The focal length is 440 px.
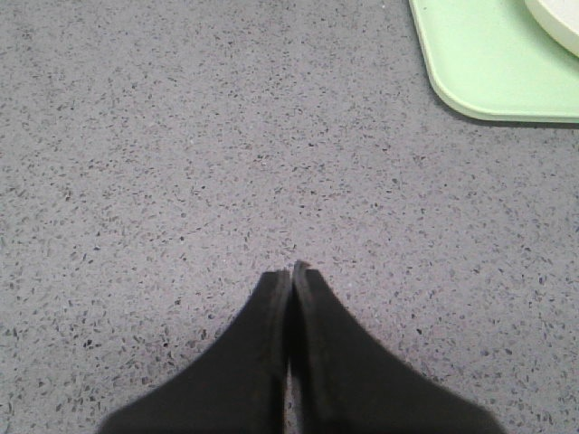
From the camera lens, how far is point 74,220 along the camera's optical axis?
227mm

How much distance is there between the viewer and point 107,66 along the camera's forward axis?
0.939 feet

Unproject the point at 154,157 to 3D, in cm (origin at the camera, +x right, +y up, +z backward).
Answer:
(-7.7, 2.2, -25.1)

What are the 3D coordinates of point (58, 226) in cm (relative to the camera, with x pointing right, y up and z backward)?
(-11.6, -1.5, -22.5)

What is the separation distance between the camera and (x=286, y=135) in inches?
10.49

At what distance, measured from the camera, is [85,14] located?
0.312 meters

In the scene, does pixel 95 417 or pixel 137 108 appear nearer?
pixel 95 417

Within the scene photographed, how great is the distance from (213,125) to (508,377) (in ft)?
0.660

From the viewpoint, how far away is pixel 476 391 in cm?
19.7

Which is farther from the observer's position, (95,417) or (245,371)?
(95,417)

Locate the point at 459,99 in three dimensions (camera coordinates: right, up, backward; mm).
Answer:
(103, 59, -273)

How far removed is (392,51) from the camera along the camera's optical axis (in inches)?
12.38

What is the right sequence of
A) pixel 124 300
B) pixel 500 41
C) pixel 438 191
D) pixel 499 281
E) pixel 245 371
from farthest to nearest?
1. pixel 500 41
2. pixel 438 191
3. pixel 499 281
4. pixel 124 300
5. pixel 245 371

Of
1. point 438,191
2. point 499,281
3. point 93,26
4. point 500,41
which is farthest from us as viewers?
point 500,41

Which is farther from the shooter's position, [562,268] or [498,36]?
[498,36]

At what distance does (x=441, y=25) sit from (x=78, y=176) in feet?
0.884

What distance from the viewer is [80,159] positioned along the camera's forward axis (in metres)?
0.247

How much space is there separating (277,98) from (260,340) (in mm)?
220

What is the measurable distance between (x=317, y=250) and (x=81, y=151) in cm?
14.2

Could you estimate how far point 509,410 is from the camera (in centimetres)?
19.4

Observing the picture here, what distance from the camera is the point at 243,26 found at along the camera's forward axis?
12.48 inches

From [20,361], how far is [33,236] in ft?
0.198

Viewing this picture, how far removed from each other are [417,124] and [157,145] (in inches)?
6.24
